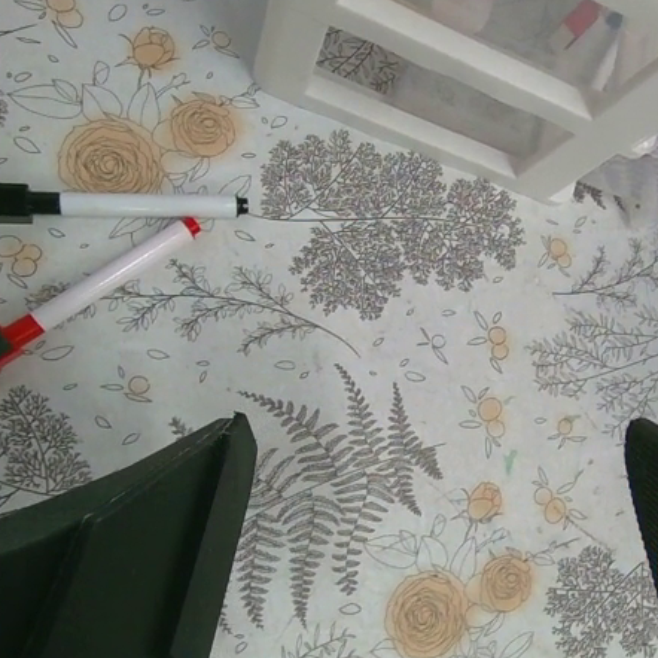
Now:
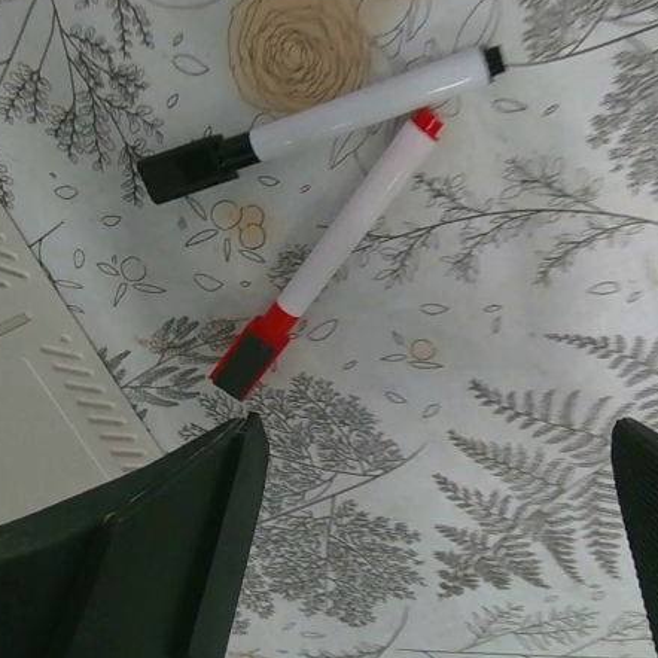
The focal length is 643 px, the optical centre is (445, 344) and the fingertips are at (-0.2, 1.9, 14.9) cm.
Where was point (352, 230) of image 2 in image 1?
[114, 277]
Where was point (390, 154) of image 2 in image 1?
[160, 237]
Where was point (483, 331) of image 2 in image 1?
[191, 379]
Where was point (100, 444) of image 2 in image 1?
out of view
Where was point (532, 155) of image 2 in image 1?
[252, 268]
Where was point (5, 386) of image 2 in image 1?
out of view
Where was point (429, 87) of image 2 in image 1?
[200, 204]
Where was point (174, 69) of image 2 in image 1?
[13, 143]
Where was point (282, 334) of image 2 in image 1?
[20, 345]
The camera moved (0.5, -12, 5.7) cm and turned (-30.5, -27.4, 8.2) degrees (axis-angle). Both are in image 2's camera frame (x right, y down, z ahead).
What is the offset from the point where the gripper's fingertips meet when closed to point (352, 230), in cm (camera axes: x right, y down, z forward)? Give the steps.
Same point in image 1: (114, 277)
Lens distortion: small
Corrected for the turn = (114, 277) rotated by (30.5, 27.4, -8.2) degrees = (391, -64)
Shift in y = -64 - 230 = -294 px
Pixels from centre = -64 - 344 = -408 px
Depth = (focal length * move down - pixels from centre * move ahead) / shift = (643 * (-12) - (-408) * 5.7) / (-294) = (-7716 - (-2325.6)) / (-294) = -5390.4 / (-294) = 18.3 cm
Right of the camera = (x - centre x) * depth / focal length = (352 - 445) * 18.3 / 643 = -2.6 cm
Down from the camera = (y - centre y) * depth / focal length = (230 - 344) * 18.3 / 643 = -3.2 cm
Offset = (right, down, depth) - fingertips = (-2.6, -3.2, 18.3) - (-0.2, 1.9, 14.9) = (-2.4, -5.1, 3.4) cm
Between the fingers? no
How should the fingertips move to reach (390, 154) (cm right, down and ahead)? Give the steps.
Same point in image 1: (160, 237)
Lens distortion: small
Corrected for the turn = (160, 237) rotated by (30.5, 27.4, -8.2) degrees = (422, -131)
Shift in y = -131 - 154 = -285 px
Pixels from centre = -131 - 344 = -475 px
Depth = (focal length * move down - pixels from centre * move ahead) / shift = (643 * (-12) - (-475) * 5.7) / (-285) = (-7716 - (-2707.5)) / (-285) = -5008.5 / (-285) = 17.6 cm
Right of the camera = (x - centre x) * depth / focal length = (390 - 445) * 17.6 / 643 = -1.5 cm
Down from the camera = (y - centre y) * depth / focal length = (154 - 344) * 17.6 / 643 = -5.2 cm
Offset = (right, down, depth) - fingertips = (-1.5, -5.2, 17.6) - (-0.2, 1.9, 14.9) = (-1.3, -7.1, 2.7) cm
Between the fingers? no
